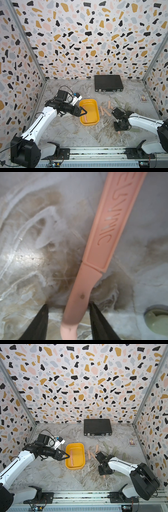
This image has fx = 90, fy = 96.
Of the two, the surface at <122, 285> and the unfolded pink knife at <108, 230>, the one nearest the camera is the unfolded pink knife at <108, 230>.
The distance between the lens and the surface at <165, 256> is 3.3 in.
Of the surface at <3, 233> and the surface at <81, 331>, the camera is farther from the surface at <81, 331>.
